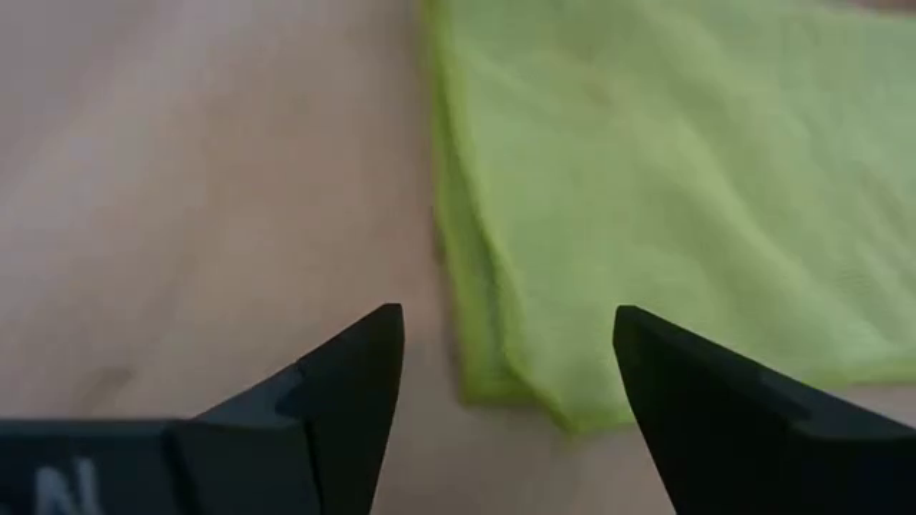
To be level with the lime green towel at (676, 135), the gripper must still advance 7 centimetres.
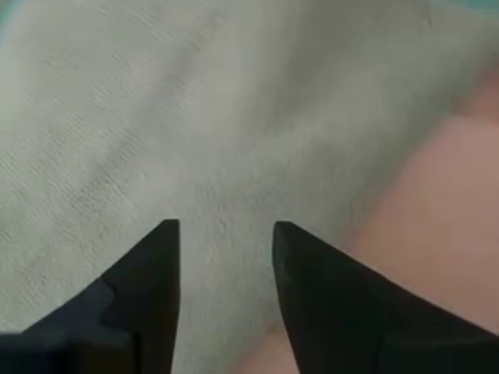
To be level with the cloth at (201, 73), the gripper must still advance 8 centimetres.
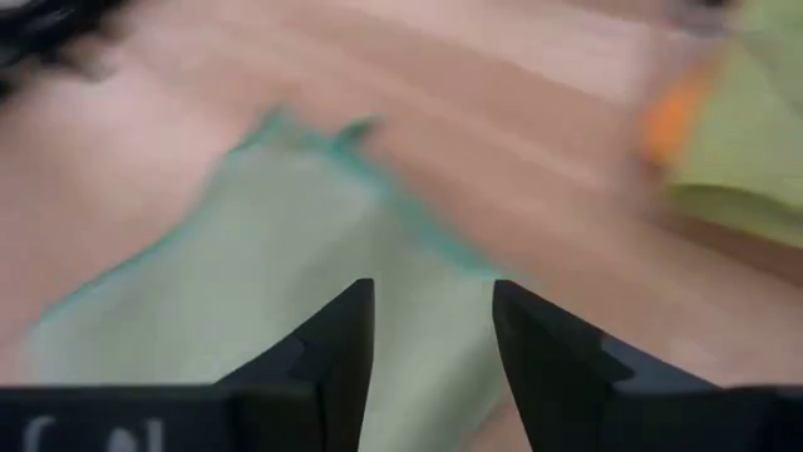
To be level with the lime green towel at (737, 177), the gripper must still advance 5 centimetres.
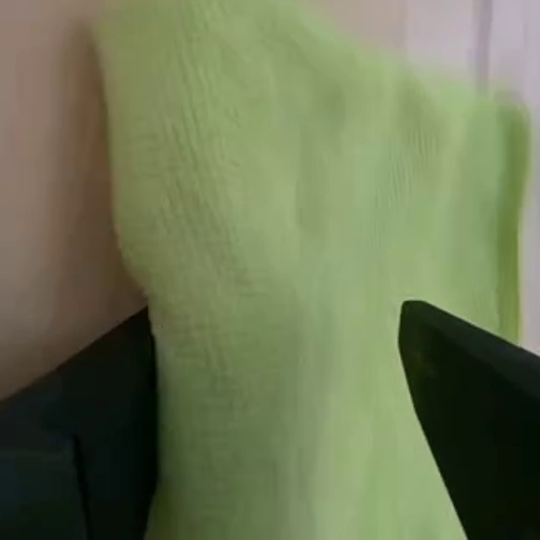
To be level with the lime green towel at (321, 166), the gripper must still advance 3 centimetres.
